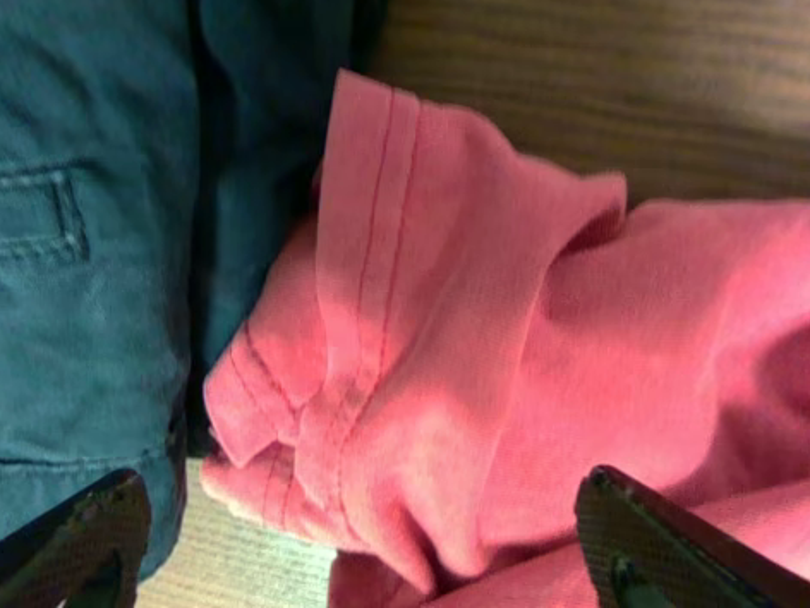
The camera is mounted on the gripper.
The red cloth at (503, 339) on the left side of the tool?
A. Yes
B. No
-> B.
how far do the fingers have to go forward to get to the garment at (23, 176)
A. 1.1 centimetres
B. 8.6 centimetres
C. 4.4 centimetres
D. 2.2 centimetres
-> D.
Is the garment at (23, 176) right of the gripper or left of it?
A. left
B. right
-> A.
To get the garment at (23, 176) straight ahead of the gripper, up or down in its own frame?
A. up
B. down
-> A.
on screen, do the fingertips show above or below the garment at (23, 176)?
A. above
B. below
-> B.
